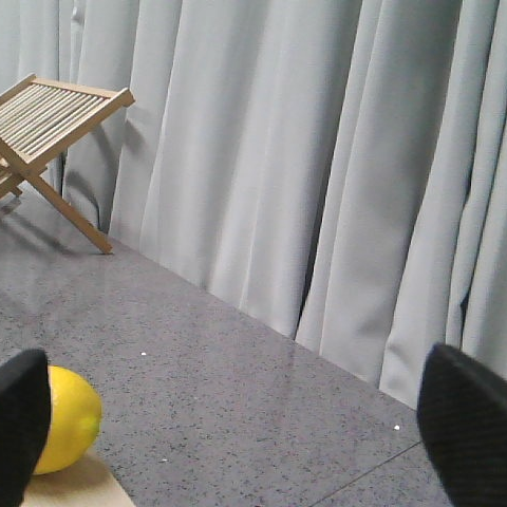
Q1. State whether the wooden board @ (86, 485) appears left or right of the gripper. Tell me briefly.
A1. left

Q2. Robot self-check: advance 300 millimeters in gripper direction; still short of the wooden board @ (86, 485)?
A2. no

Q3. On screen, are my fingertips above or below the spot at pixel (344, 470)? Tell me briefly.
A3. The fingertips appear above the spot at pixel (344, 470) in the picture.

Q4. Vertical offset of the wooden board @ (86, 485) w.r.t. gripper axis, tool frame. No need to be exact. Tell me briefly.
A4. Shift 190 millimeters down to line up.

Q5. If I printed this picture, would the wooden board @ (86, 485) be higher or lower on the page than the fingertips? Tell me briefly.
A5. In the picture, the wooden board @ (86, 485) appears lower than the fingertips.

